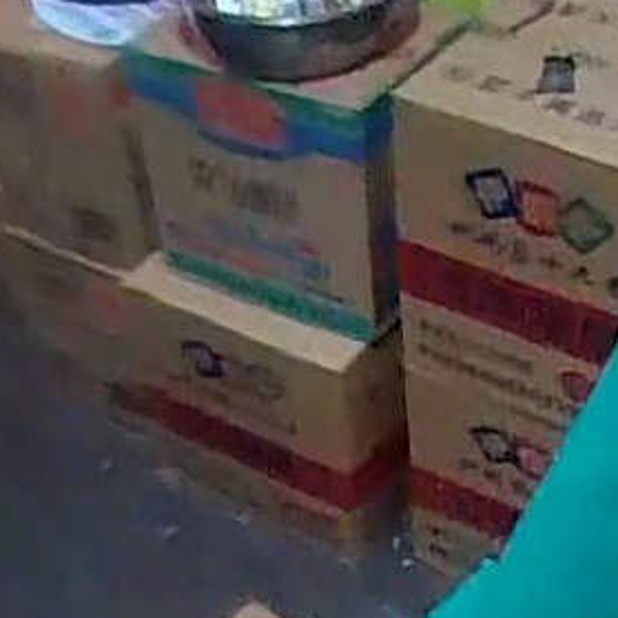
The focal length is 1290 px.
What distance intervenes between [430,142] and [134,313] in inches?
20.84

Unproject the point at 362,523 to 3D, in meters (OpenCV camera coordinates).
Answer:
(0.064, 0.260, 1.545)

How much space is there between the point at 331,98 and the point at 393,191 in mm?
109

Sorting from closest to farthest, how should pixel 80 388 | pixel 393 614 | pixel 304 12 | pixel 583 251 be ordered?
pixel 583 251, pixel 304 12, pixel 393 614, pixel 80 388

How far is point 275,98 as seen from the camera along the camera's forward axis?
1.323 meters

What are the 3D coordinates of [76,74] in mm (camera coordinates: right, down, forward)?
(-255, -257, 1477)

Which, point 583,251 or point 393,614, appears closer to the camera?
point 583,251

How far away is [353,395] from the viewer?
1.447 metres

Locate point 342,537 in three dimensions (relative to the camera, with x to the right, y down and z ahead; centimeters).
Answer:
(4.1, 28.1, 157.0)

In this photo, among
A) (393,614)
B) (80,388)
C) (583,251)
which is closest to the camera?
(583,251)

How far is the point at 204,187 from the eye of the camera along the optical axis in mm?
1474

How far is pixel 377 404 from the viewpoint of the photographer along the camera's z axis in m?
1.436

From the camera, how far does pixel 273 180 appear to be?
4.534 ft

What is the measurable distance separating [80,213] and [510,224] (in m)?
0.645

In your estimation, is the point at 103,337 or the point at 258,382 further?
the point at 103,337

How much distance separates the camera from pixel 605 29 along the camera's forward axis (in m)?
1.188

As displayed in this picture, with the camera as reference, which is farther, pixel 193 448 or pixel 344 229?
pixel 193 448

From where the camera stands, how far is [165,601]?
1751 millimetres

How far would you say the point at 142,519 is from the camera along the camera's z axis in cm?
175.3

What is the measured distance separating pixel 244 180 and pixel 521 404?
38.5 cm

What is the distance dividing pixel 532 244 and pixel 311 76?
0.286 meters

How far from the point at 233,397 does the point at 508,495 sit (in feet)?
1.153

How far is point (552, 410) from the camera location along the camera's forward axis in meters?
1.286
